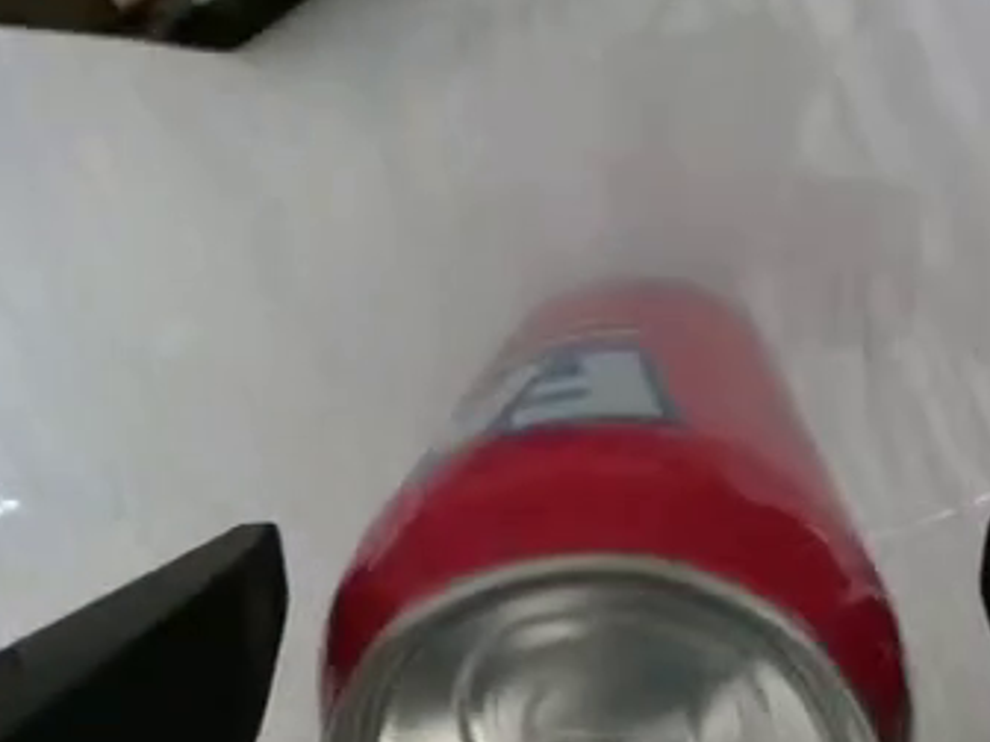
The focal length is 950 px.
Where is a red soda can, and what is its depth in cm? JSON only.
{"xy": [620, 708], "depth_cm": 8.3}
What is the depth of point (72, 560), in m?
0.23
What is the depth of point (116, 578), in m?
0.23
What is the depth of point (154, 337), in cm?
21.2
